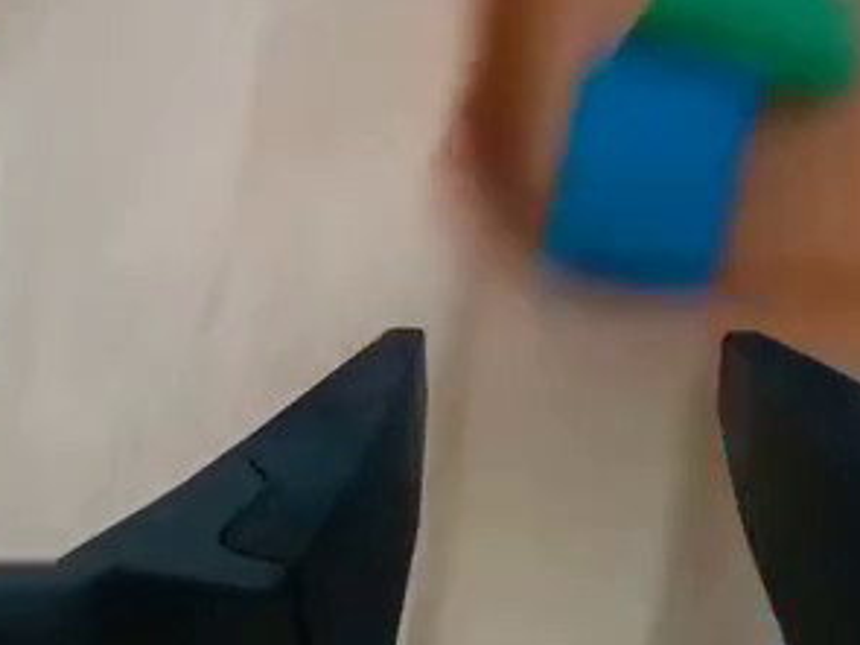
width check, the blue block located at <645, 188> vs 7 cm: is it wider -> No.
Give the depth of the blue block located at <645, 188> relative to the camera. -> ~162 mm.
